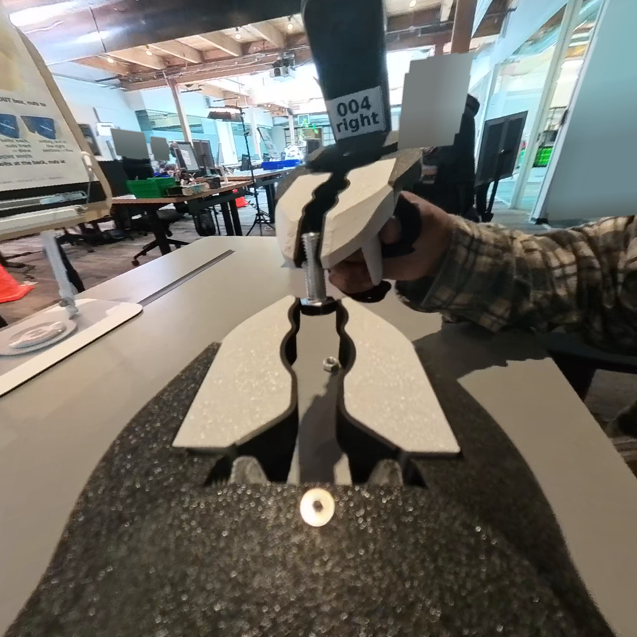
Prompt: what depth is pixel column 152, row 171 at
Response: Roughly 10.0 feet.

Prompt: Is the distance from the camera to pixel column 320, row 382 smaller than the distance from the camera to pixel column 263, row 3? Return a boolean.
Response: True

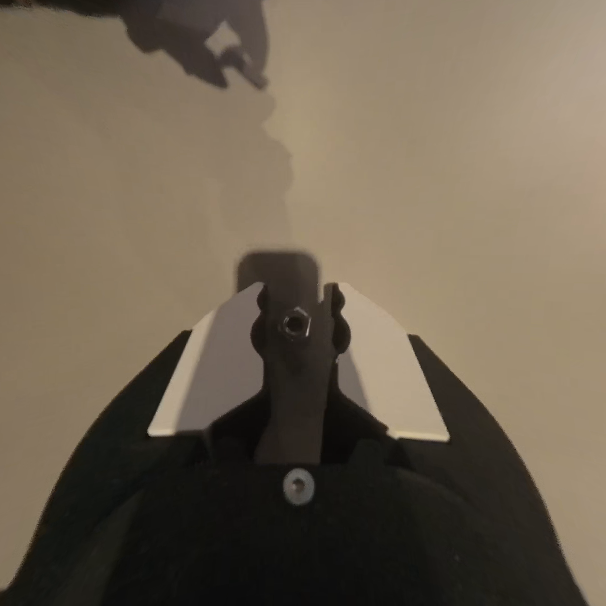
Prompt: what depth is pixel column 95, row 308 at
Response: Roughly 0.5 feet.

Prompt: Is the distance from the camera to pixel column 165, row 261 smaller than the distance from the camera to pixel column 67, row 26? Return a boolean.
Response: True

